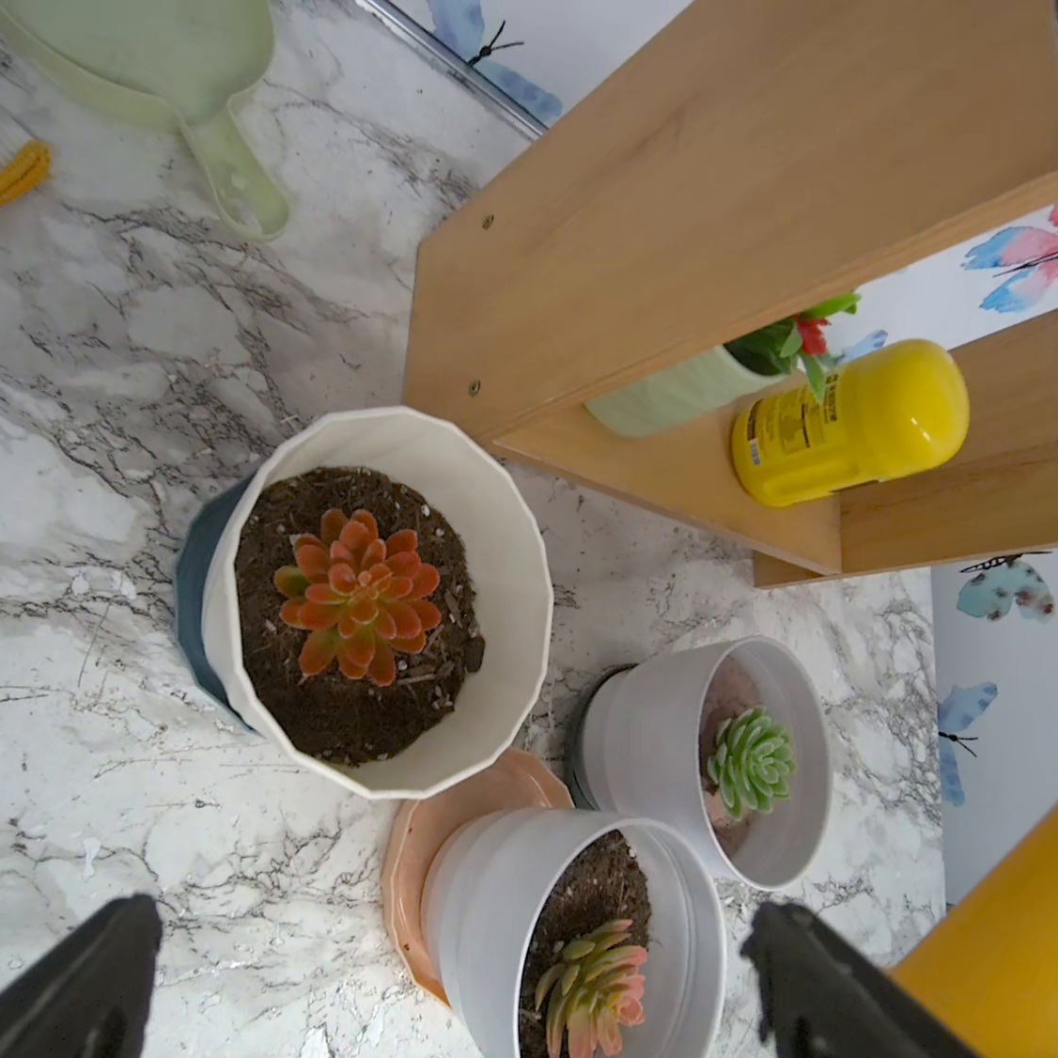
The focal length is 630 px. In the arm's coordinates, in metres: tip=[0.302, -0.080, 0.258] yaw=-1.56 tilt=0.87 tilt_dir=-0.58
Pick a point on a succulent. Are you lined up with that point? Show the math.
Succulent: pixel (360, 584)
Going straight down, the gripper lands at: (166, 791)
Error right in the picture ~ 0.044 m
Error up in the picture ~ 0.077 m
Picture right, in the arm's axes = (cos(yaw), sin(yaw)) = (cos(-1.56), sin(-1.56)) = (0.011, -1.000)
Picture up, in the arm's axes = (-sin(yaw), cos(yaw)) = (1.000, 0.011)
Move = error right * picture right + error up * picture up = 0.044 * (0.011, -1.000) + 0.077 * (1.000, 0.011) = (0.077, -0.043) m
Goal = tip + move = (0.302, -0.080) + (0.077, -0.043) = (0.379, -0.123) m
Distance to move = sqrt(0.077**2 + (-0.043)**2) = 0.088 m
Lined up (within 0.02 m)? 0.088 >= 0.02, so no
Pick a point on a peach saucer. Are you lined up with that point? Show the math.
Peach saucer: pixel (516, 785)
Going straight down, the gripper lands at: (166, 791)
Error right in the picture ~ 0.199 m
Error up in the picture ~ -0.007 m
Picture right, in the arm's axes = (cos(yaw), sin(yaw)) = (cos(-1.56), sin(-1.56)) = (0.011, -1.000)
Picture up, in the arm's axes = (-sin(yaw), cos(yaw)) = (1.000, 0.011)
Move = error right * picture right + error up * picture up = 0.199 * (0.011, -1.000) + (-0.007) * (1.000, 0.011) = (-0.005, -0.199) m
Goal = tip + move = (0.302, -0.080) + (-0.005, -0.199) = (0.297, -0.279) m
Distance to move = sqrt((-0.005)**2 + (-0.199)**2) = 0.199 m
Lined up (within 0.02 m)? 0.199 >= 0.02, so no
